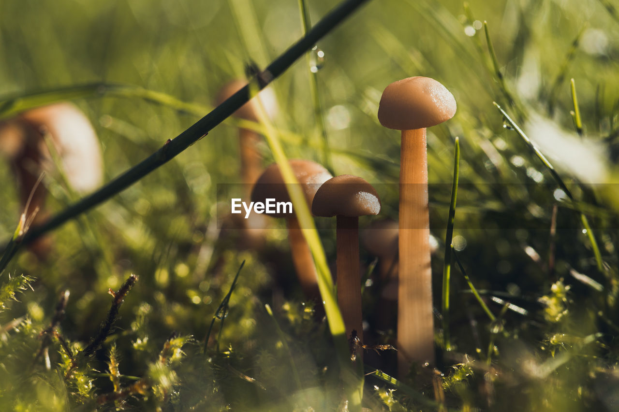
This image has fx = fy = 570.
Determine the length of the grass stem seen at (449, 245). Report lengths in millimetres. Digits only.
Answer: 42
Okay, and how long is the tall mushroom seen at (413, 210)? Report lengths in millimetres. Digits only.
Answer: 62
